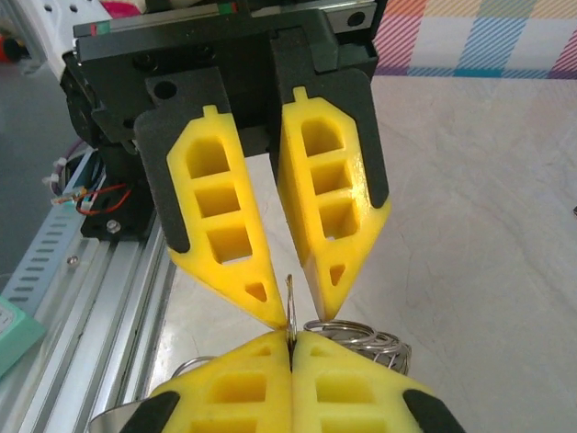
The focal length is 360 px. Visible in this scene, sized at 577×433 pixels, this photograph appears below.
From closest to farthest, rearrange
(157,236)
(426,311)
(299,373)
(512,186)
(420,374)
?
(299,373), (420,374), (426,311), (157,236), (512,186)

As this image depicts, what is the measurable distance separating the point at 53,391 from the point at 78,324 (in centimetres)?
5.5

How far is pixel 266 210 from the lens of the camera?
402 mm

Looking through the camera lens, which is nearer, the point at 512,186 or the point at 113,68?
the point at 113,68

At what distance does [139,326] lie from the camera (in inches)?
12.29

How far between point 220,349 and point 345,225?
22.9 centimetres

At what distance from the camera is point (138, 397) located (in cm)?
27.5

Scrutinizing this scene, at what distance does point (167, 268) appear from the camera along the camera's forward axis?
0.35 meters

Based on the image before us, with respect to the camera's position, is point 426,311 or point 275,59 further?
point 426,311

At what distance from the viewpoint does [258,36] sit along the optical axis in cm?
10.3

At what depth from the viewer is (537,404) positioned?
274mm

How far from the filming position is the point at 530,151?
18.85 inches

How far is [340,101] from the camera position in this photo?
103 millimetres

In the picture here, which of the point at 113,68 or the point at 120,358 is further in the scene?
the point at 120,358

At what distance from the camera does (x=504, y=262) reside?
36.1cm

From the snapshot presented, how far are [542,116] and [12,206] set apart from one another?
0.71 meters

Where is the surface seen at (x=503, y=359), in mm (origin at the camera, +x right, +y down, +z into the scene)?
(177, 118, 296)

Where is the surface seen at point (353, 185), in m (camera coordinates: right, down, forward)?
(0.018, -0.009, 0.102)

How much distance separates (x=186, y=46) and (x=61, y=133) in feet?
1.57

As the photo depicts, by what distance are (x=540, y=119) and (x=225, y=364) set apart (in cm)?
62.0

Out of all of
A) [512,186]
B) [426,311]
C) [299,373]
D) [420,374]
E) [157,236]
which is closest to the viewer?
[299,373]

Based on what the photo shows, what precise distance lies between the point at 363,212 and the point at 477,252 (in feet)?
1.05

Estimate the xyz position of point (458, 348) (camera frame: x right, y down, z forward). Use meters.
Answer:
(0.143, 0.111, 0.302)
